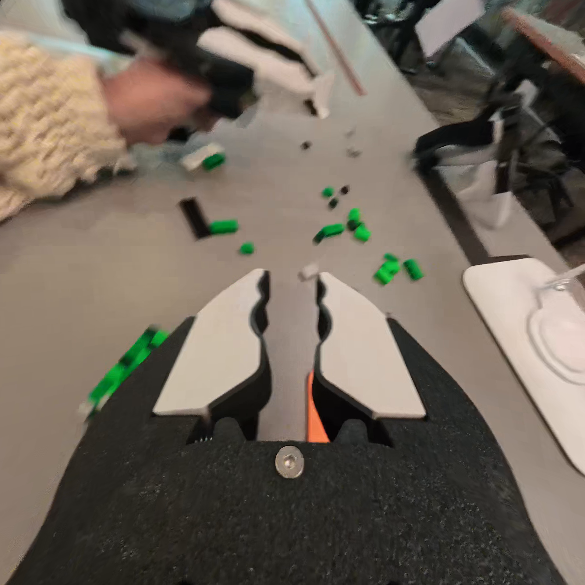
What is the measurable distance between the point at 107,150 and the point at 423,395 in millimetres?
274

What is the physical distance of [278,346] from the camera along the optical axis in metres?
0.21

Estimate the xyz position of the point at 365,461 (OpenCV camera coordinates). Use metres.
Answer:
(0.015, 0.034, 0.049)

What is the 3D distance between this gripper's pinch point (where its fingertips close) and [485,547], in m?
0.12

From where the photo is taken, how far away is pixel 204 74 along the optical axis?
0.578 feet

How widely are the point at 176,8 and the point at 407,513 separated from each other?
0.28 m

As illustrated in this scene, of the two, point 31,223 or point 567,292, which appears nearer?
point 31,223

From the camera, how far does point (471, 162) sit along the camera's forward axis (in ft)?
1.18

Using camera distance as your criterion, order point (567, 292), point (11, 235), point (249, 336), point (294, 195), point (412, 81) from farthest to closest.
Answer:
point (412, 81) > point (567, 292) > point (294, 195) > point (11, 235) > point (249, 336)

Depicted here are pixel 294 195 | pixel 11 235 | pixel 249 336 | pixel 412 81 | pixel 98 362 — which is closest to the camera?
pixel 249 336

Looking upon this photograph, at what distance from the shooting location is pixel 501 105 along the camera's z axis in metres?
0.30

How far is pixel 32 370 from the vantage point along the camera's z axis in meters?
0.16

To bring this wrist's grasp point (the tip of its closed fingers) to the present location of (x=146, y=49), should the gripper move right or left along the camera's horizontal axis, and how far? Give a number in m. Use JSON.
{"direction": "left", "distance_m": 0.103}

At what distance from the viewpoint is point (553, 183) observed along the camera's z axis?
1.81 m

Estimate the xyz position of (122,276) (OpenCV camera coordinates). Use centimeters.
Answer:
(-14.0, -1.3, 20.1)

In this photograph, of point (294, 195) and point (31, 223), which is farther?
point (294, 195)

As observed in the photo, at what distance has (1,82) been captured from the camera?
0.16 meters

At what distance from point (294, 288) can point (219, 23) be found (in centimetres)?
21.9

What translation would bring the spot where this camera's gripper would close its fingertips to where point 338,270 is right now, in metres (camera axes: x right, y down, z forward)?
(0.048, -0.014, 0.116)

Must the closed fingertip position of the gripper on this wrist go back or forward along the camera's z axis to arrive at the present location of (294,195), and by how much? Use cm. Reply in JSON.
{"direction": "forward", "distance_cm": 14.9}

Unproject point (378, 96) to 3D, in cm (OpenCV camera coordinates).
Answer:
(18.7, -42.3, 53.0)

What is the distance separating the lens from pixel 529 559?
4.1 cm

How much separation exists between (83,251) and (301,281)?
0.19 metres

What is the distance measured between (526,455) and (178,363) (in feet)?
1.01

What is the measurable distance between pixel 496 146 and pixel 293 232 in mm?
290

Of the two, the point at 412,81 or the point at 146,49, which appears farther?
the point at 412,81

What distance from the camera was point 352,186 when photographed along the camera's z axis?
326 millimetres
